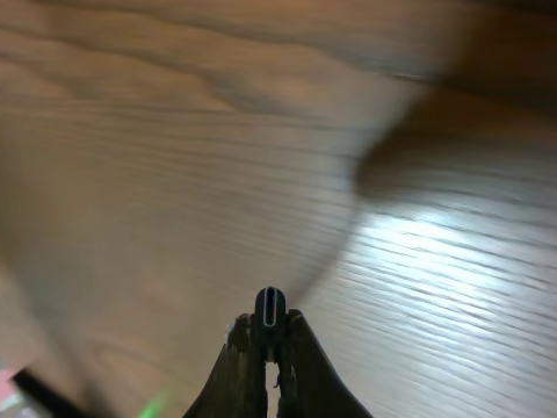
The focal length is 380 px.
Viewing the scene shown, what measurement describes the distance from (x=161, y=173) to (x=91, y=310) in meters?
0.166

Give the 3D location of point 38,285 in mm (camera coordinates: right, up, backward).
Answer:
(-197, -63, -298)

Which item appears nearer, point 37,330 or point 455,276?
point 455,276

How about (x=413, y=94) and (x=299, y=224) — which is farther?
(x=299, y=224)

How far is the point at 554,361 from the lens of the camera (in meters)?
0.107

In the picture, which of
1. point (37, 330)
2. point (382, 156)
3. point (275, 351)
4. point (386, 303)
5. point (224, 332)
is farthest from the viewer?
point (37, 330)

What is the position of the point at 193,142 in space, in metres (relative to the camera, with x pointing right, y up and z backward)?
(-0.031, 0.024, -0.136)

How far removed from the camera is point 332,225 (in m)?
0.123

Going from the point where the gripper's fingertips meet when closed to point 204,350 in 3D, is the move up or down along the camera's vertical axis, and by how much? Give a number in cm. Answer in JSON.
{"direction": "down", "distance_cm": 4.3}

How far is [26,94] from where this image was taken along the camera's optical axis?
177mm

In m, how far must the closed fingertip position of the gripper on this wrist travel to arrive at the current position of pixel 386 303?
0.052

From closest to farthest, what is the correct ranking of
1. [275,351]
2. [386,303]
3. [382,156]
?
[275,351], [382,156], [386,303]

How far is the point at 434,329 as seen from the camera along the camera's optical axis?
0.122 meters

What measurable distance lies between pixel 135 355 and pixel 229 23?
237mm

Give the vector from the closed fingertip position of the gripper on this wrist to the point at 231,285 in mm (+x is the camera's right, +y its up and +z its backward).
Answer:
(-16, 1, -70)

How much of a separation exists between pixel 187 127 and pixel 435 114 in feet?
0.270

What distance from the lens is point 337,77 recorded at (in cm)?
9.9

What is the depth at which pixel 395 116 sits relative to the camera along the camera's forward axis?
0.097 meters

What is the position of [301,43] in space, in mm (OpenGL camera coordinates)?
(6, 44, -100)

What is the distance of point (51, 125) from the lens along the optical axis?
178 mm

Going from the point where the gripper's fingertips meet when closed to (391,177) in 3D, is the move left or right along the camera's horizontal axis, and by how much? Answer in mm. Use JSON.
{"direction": "right", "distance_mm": 36}

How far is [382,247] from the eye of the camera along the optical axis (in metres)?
0.117

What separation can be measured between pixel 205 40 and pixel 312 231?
7.0 cm

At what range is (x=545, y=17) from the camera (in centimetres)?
7.5

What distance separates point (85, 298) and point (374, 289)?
218mm

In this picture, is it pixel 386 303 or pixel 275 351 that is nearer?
pixel 275 351

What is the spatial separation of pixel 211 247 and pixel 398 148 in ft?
0.296
